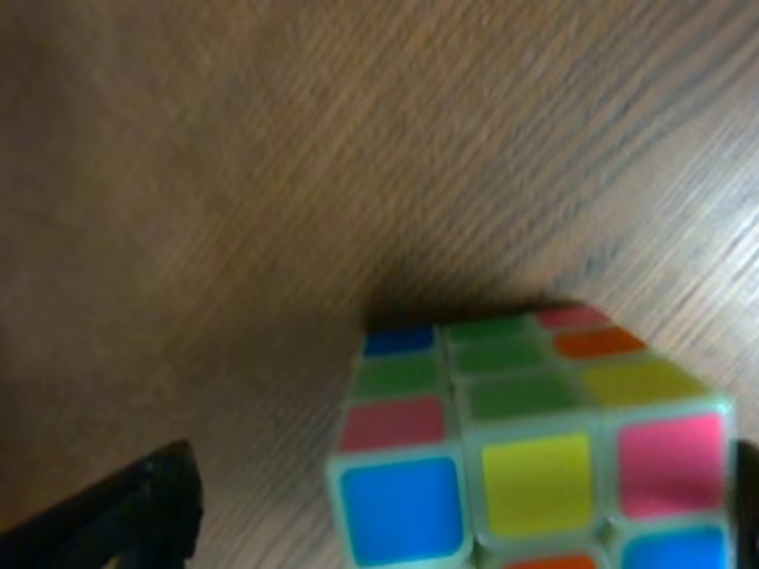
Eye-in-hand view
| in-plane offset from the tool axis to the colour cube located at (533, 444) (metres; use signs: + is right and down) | (0.012, -0.023) |
